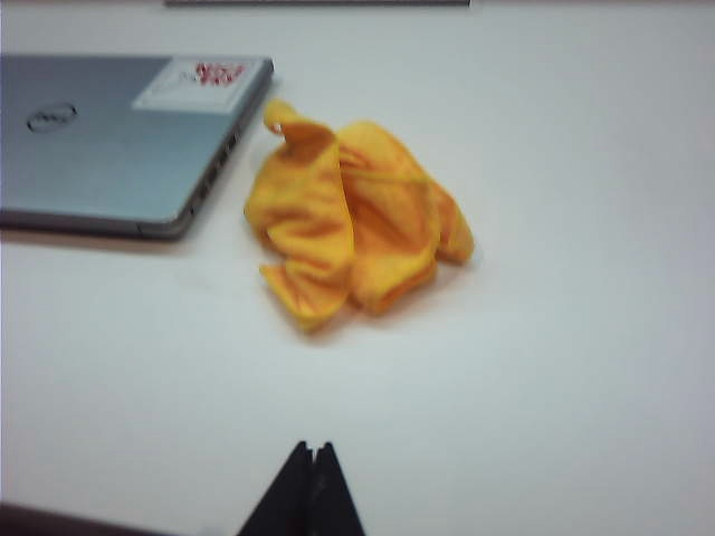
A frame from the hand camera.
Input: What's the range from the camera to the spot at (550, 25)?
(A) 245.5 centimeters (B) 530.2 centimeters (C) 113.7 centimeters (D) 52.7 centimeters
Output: D
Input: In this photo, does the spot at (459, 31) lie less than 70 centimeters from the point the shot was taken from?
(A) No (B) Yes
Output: B
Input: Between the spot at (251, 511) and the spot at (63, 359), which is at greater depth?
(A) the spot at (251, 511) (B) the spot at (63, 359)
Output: B
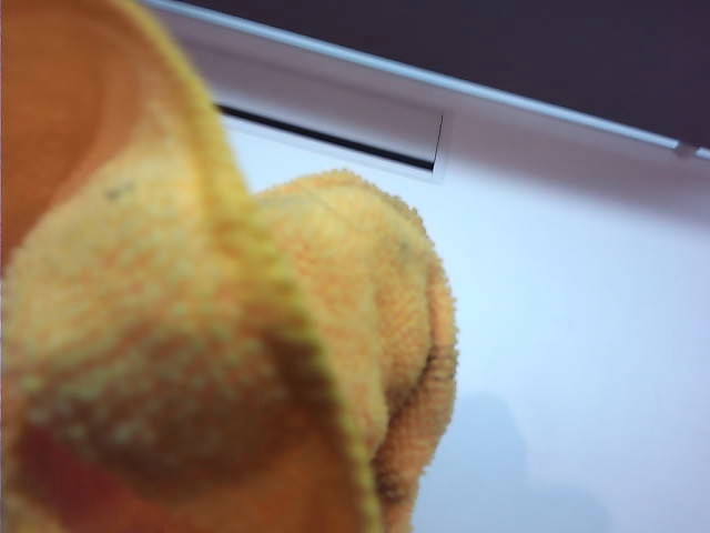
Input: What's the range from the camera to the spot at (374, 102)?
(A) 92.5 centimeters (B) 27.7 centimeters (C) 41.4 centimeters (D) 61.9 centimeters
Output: D
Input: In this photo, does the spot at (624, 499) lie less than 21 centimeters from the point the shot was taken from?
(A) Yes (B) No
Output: B
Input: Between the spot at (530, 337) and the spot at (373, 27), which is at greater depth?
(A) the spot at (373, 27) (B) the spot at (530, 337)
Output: A
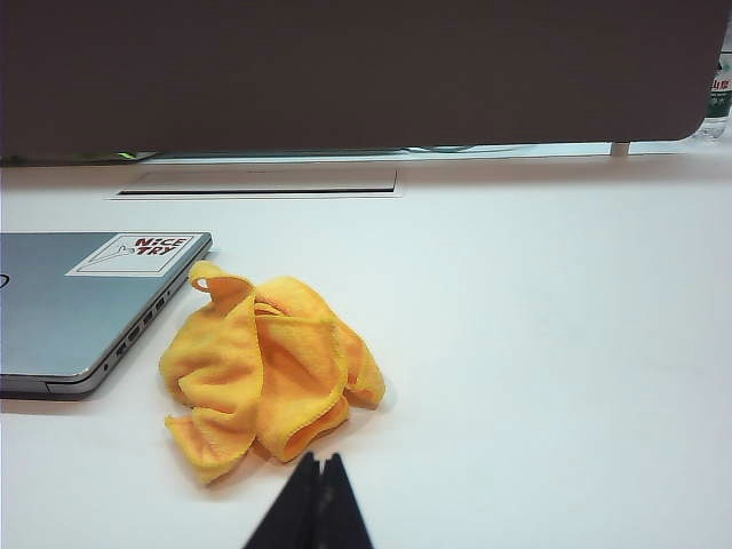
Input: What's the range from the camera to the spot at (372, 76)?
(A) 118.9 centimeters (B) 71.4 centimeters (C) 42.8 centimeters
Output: B
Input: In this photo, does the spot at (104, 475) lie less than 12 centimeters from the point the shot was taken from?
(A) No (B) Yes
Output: A
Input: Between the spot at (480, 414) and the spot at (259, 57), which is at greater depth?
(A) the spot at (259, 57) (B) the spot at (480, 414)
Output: A
